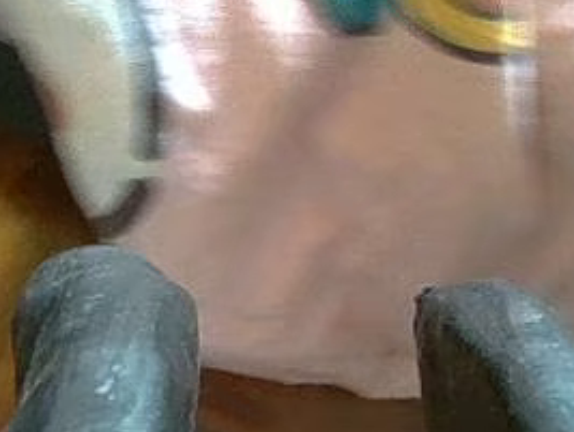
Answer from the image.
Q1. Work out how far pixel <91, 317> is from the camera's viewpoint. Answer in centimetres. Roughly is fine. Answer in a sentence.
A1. Looking through the camera, pixel <91, 317> is about 8 centimetres away.

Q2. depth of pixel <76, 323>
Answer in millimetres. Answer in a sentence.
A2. Looking through the camera, pixel <76, 323> is about 75 millimetres away.

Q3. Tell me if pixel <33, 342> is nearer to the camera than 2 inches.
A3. No

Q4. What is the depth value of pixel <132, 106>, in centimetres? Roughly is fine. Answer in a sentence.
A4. Along the camera's viewing axis, pixel <132, 106> is 30 centimetres out.

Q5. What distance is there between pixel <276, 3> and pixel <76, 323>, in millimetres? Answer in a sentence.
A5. Going straight from pixel <276, 3> to pixel <76, 323> covers 228 millimetres.

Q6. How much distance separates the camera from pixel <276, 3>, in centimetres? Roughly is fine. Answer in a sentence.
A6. The z-distance from the camera to pixel <276, 3> is 29 centimetres.

